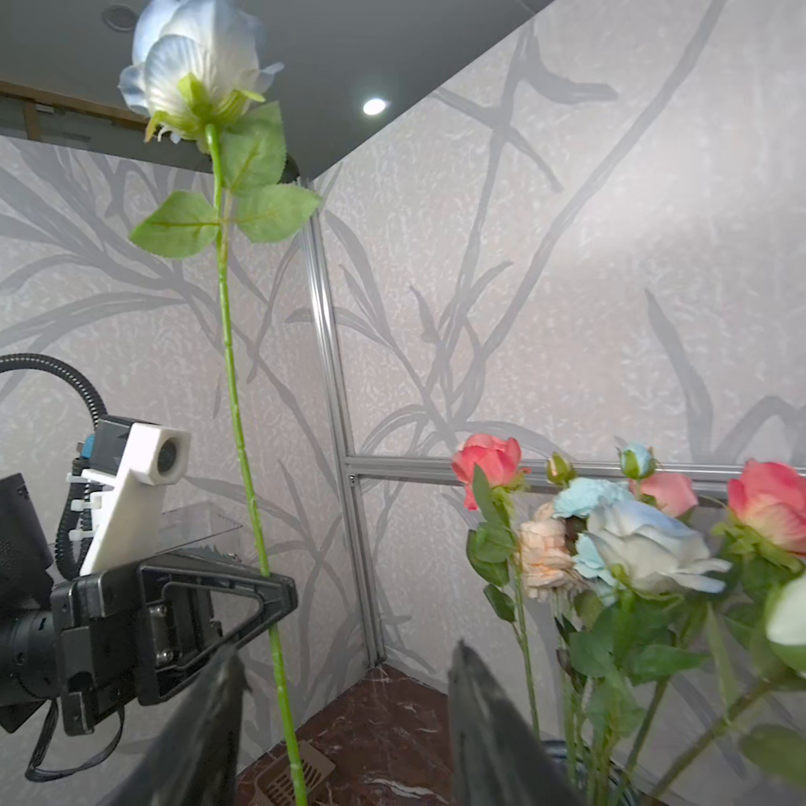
**Question:** After a 20 inches push forward along its pointing axis, is the end effector still shy of the pink rose at pixel (779, 502)? True or false?
**Answer:** False.

**Question:** Determine the left-right offset of the pink rose at pixel (779, 502) from the fingertips. I need it in inches. Tell me briefly.
**Answer:** Looks like 12.8 inches to the right.

